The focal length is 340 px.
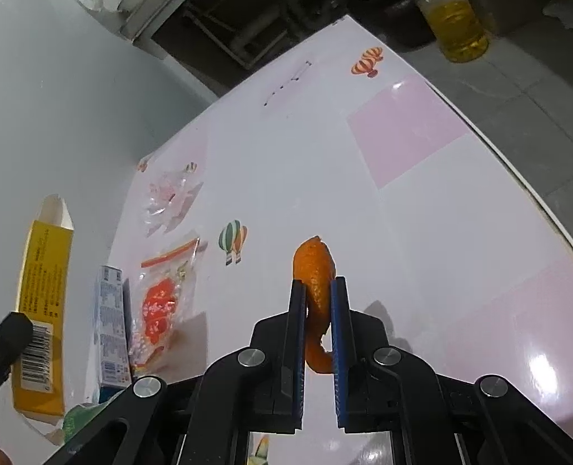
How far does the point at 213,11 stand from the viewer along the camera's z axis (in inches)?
51.34

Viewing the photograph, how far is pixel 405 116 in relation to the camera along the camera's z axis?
0.239m

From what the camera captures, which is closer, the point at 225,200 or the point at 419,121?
the point at 419,121

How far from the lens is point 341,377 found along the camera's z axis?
7.7 centimetres

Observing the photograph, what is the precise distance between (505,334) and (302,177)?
0.208 m

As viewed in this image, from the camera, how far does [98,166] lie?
27.20 inches

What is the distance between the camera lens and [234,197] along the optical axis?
359mm

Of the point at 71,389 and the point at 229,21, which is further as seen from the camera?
the point at 229,21

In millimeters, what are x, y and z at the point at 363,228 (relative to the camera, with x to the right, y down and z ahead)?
(50, -2, 219)

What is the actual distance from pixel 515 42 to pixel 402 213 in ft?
3.176

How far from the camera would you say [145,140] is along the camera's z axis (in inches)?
34.38

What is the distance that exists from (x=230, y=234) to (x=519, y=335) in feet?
0.864

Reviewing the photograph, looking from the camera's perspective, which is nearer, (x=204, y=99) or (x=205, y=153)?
(x=205, y=153)

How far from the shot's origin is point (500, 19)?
2.375 feet

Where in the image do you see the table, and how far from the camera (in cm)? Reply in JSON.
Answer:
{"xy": [425, 175], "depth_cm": 20.1}

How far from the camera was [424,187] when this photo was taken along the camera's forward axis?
0.650 ft

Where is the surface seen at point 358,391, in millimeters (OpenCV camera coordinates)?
(16, 38, 75)

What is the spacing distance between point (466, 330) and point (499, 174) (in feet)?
0.296
